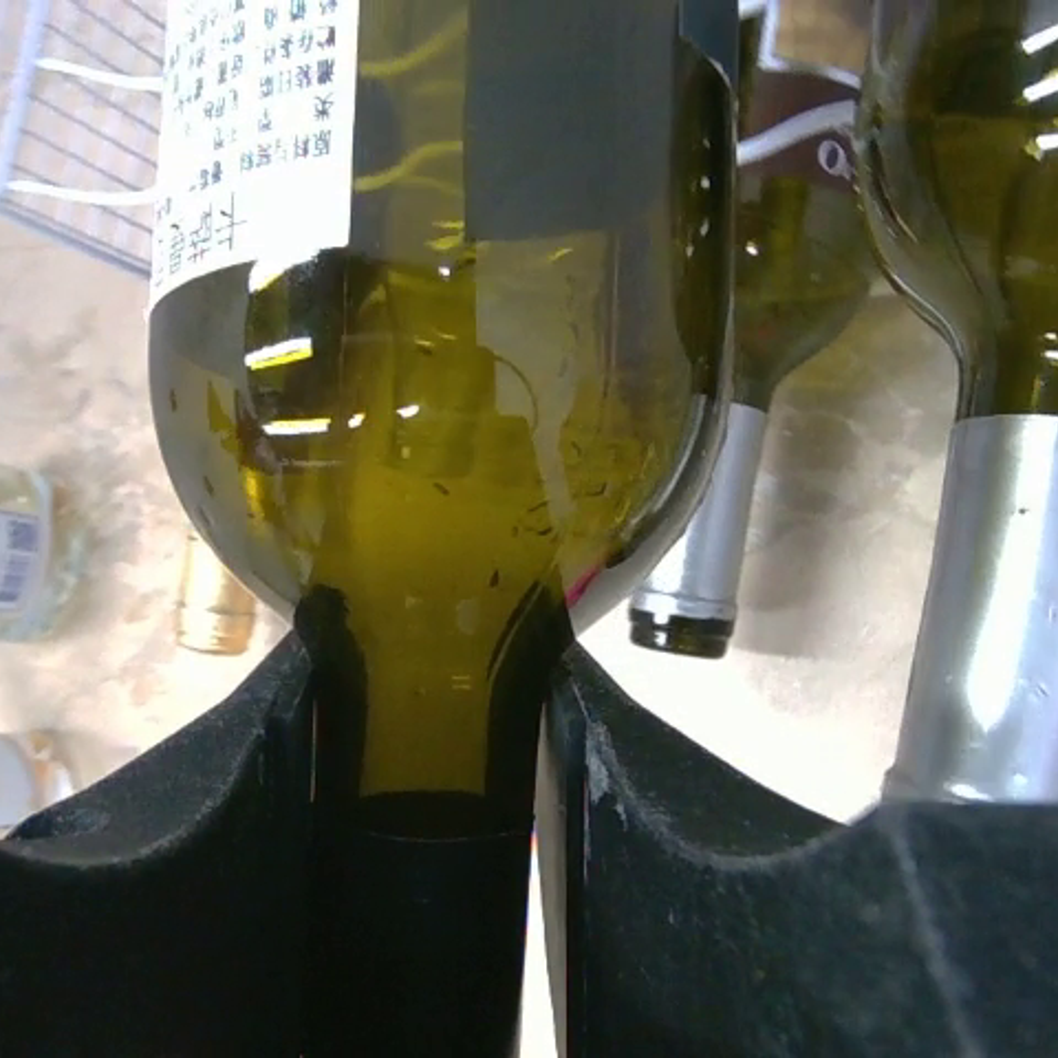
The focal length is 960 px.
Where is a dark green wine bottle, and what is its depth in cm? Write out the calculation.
Pixel: (803, 247)
Endpoints: (710, 658), (822, 67)
Size in pixels = sqrt((822 - 710)^2 + (658 - 67)^2) = 602 px
Physical size ≈ 15.0 cm
Depth = focal length * physical size / size in pixels = 960 * 15.0 / 602 = 23.9 cm
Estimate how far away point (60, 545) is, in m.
0.46
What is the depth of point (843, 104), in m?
0.23
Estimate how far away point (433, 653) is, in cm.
10.8
